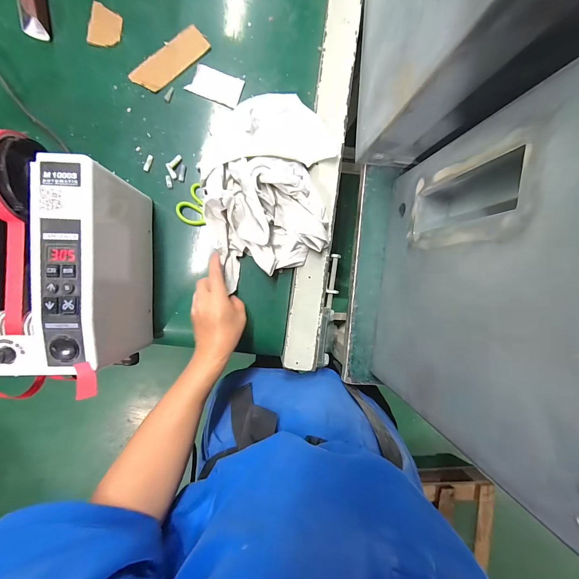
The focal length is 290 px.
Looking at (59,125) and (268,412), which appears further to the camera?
(59,125)

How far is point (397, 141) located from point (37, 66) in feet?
1.597

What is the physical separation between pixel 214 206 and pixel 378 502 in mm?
357

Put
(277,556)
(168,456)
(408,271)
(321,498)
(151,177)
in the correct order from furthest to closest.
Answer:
(151,177) > (408,271) > (168,456) > (321,498) > (277,556)

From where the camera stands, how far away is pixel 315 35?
0.421 meters

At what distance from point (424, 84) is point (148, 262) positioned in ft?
1.231

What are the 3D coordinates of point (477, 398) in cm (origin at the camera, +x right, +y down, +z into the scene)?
(15.8, 9.2, 24.5)

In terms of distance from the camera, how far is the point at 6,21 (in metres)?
0.383

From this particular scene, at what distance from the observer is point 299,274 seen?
1.411 feet

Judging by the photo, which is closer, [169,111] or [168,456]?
[168,456]

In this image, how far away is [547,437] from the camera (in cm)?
18.7

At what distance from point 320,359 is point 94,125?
46.2cm

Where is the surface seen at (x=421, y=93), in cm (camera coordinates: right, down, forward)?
(12.4, -18.5, 27.3)

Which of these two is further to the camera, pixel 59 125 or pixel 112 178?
pixel 59 125

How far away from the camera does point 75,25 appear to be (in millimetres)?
392

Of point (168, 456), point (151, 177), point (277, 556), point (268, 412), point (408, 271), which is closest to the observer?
point (277, 556)

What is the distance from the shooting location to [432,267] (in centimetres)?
32.3

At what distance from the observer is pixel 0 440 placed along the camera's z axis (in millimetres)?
1149

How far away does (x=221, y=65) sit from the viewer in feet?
1.347

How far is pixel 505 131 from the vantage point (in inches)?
9.68

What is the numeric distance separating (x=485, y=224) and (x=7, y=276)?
0.445 meters

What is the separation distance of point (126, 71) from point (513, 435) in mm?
594

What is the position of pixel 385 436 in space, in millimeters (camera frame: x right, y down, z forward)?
(117, 180, 357)
